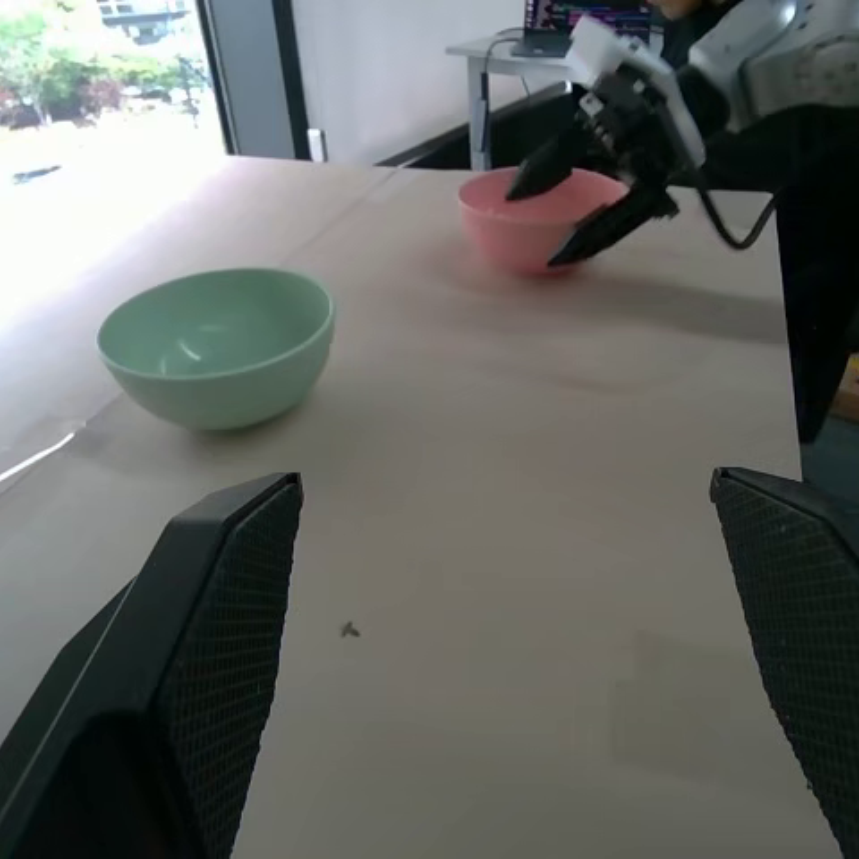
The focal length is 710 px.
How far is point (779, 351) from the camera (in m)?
0.425
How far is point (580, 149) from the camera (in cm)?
46.4
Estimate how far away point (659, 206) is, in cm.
43.4
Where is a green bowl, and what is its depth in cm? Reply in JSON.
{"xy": [217, 346], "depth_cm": 43.4}
